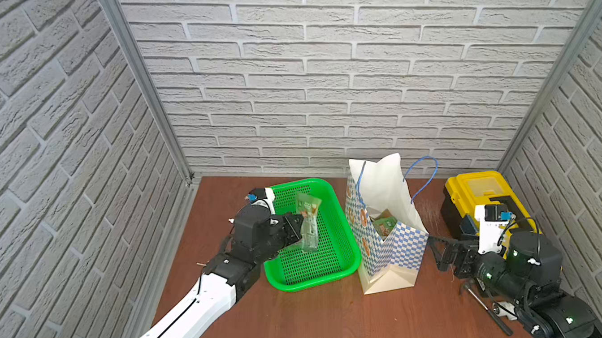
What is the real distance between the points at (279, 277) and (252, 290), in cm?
35.1
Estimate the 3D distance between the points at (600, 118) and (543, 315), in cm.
61.8
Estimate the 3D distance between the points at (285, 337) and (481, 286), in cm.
56.1
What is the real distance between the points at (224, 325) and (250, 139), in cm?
61.6
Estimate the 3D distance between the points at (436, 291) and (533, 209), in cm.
44.7
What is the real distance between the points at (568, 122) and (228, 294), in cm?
100.2
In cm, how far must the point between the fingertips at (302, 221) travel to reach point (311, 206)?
8.8
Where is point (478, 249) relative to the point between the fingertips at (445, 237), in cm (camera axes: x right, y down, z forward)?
2.1, 1.2, -10.4
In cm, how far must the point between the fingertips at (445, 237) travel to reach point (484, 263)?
12.1
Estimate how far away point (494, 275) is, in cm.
56.4
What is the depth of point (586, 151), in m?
0.84
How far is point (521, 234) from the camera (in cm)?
51.4
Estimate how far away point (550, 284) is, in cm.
48.6
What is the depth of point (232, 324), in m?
0.88
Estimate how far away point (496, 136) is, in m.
1.12
